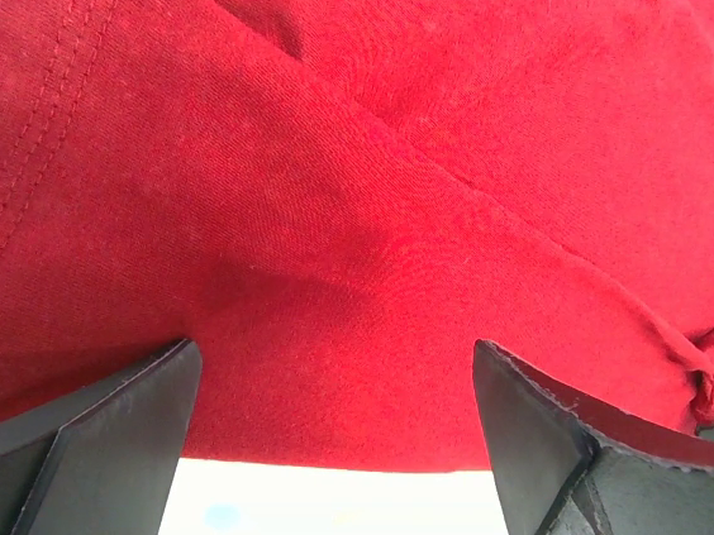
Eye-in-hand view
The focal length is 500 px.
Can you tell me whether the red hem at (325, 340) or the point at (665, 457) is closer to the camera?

The point at (665, 457).

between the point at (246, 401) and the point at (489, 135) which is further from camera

The point at (489, 135).

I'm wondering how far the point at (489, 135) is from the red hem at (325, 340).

About 9.7 cm.

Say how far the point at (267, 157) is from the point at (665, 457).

About 10.9 cm.

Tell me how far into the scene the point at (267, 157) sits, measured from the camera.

About 13.3 cm.

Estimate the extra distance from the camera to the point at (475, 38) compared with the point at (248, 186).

About 3.1 cm.

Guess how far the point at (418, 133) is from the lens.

About 16.5 cm.

